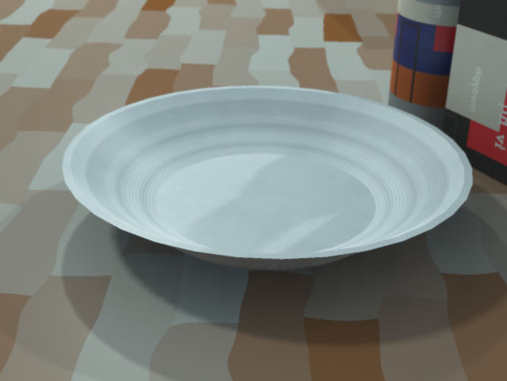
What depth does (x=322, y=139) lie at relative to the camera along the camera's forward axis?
1.186 feet

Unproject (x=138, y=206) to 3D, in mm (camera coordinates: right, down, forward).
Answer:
(-44, 6, 303)

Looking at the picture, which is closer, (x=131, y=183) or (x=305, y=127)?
(x=131, y=183)

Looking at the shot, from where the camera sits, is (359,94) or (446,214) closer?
(446,214)

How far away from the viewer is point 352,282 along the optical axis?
274 millimetres

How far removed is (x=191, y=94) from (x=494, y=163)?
0.462 ft

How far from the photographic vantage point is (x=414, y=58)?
38.2cm

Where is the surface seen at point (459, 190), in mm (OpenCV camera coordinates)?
(75, 0, 287)

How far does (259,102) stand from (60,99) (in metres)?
0.119

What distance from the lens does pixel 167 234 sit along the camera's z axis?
0.285m

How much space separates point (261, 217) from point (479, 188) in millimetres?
102

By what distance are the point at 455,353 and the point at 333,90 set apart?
0.235 meters

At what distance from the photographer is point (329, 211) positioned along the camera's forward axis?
0.312 metres

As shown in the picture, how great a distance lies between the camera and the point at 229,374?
0.754 feet

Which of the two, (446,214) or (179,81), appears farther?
(179,81)

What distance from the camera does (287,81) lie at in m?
0.462

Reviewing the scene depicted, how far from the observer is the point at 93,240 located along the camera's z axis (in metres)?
0.296
